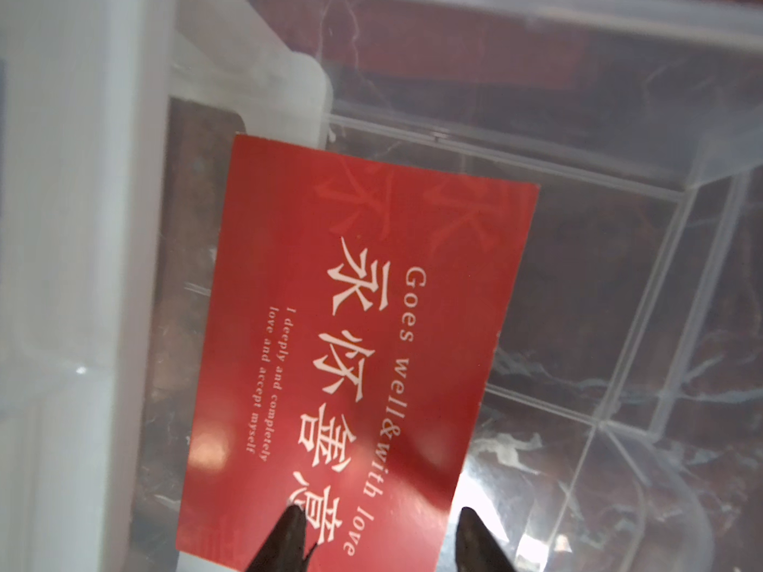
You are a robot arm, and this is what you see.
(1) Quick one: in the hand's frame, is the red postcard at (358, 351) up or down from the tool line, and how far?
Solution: Up: 2.9 centimetres.
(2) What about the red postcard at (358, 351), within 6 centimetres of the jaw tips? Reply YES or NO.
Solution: YES.
